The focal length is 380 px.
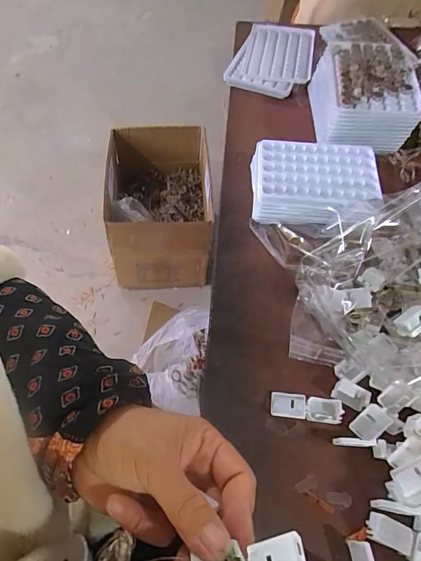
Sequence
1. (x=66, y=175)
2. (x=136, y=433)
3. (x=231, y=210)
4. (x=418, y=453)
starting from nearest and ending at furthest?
(x=136, y=433)
(x=418, y=453)
(x=231, y=210)
(x=66, y=175)

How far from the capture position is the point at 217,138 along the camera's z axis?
5.311ft

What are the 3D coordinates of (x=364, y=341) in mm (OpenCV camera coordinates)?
(131, 53, 340)

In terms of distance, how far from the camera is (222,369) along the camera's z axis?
337mm

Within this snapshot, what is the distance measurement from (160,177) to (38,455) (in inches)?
44.01

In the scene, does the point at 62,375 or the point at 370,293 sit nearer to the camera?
the point at 62,375

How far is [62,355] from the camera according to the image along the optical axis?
0.837ft

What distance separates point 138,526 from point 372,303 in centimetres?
26.0

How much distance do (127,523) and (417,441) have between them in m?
0.214

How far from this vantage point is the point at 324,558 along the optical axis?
27.5 centimetres

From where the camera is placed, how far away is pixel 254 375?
33.6 centimetres

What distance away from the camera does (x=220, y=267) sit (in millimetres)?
382

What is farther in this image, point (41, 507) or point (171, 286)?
point (171, 286)

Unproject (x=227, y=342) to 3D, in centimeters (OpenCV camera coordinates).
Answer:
(1.4, 5.8, 35.1)

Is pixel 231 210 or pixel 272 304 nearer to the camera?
pixel 272 304

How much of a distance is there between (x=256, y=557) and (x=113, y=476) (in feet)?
0.278

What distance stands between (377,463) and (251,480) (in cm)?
13.8

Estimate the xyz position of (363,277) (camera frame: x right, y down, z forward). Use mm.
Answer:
(136, -3, 358)

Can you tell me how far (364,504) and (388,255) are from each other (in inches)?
9.04

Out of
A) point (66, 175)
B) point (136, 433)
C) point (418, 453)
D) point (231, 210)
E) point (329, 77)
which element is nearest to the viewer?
point (136, 433)

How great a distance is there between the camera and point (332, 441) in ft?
1.024

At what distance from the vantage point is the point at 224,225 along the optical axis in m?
0.407

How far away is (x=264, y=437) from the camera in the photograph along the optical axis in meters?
0.309
